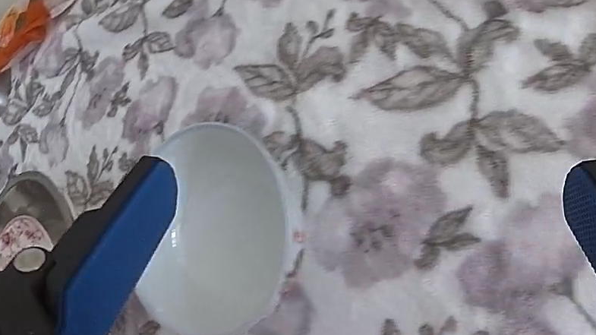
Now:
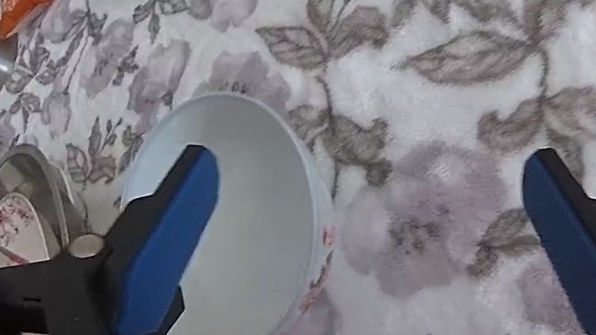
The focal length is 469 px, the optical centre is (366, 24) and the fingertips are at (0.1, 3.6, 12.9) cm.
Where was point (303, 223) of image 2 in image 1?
[278, 231]
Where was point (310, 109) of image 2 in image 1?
[282, 134]
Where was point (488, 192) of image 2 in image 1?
[430, 199]
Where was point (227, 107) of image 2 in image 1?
[212, 135]
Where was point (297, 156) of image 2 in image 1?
[272, 175]
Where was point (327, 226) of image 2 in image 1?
[299, 233]
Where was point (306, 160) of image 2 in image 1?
[280, 178]
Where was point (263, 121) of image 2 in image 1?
[243, 145]
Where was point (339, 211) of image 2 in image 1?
[309, 220]
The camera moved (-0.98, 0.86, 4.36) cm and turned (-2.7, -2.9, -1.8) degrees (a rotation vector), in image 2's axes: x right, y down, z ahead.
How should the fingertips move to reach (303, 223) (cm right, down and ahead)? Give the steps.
Match in image 1: (278, 231)
Lens distortion: too large to triangulate
Depth ≈ 15.8 cm
Right of the camera ≈ -2.3 cm
Down from the camera ≈ 7.2 cm
Offset = (right, down, depth) - fingertips = (-2.3, 7.2, 15.8) - (0.1, 3.6, 12.9) = (-2.4, 3.6, 2.9) cm
Would closing now pinch that exact spot? no
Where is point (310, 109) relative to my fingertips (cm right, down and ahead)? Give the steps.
Match in image 1: (282, 134)
Lens distortion: small
With the camera's turn undone = (282, 134) rotated by (2.7, 2.9, 1.8) degrees = (304, 108)
Disparity in x = 304 - 310 = -6 px, too small to triangulate
Depth ≈ 23.4 cm
Right of the camera = (x - centre x) · depth / focal length = (310 - 366) · 23.4 / 469 = -2.8 cm
Down from the camera = (y - centre y) · depth / focal length = (109 - 24) · 23.4 / 469 = 4.2 cm
Offset = (right, down, depth) - fingertips = (-2.8, 4.2, 23.4) - (0.1, 3.6, 12.9) = (-2.9, 0.6, 10.5) cm
Would closing now pinch that exact spot? no
